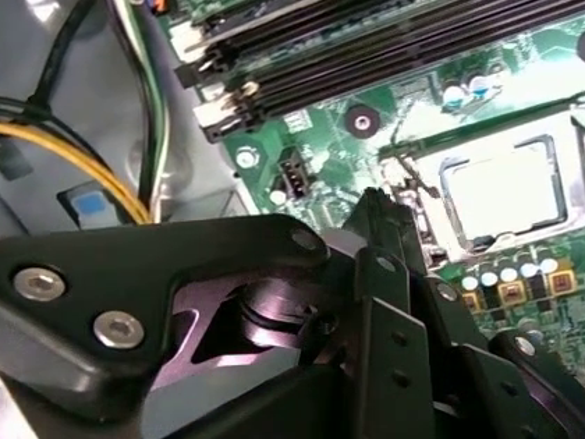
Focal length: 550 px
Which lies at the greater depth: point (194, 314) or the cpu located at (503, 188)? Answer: the cpu located at (503, 188)
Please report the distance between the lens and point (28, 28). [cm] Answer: 20 centimeters
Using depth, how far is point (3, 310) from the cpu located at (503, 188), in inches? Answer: 6 inches
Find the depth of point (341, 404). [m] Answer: 0.08 meters
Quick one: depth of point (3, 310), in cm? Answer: 7 centimeters
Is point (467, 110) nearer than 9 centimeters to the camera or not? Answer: no
